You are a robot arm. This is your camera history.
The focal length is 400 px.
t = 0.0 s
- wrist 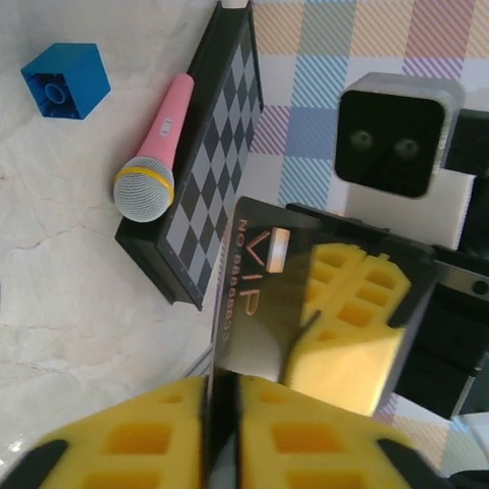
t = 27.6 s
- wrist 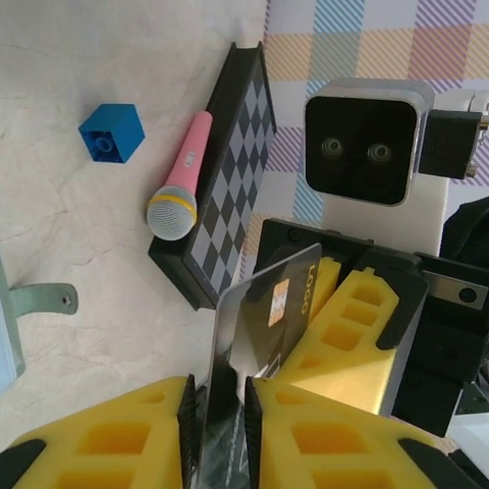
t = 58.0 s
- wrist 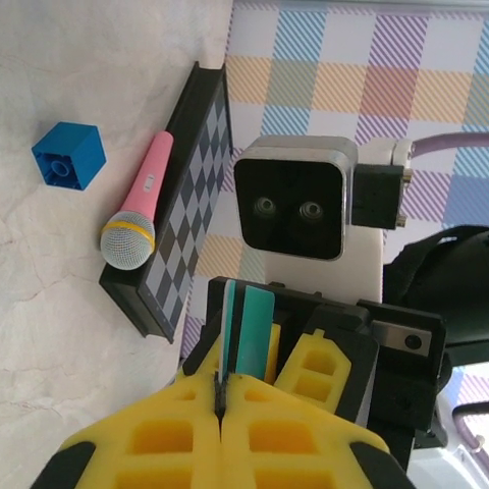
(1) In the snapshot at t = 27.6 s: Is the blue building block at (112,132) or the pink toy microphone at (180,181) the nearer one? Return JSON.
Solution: {"estimate": "blue building block"}
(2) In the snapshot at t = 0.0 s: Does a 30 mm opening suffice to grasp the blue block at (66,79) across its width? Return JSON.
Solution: {"estimate": false}
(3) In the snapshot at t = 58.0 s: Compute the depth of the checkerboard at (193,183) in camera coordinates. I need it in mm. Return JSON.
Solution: {"estimate_mm": 516}
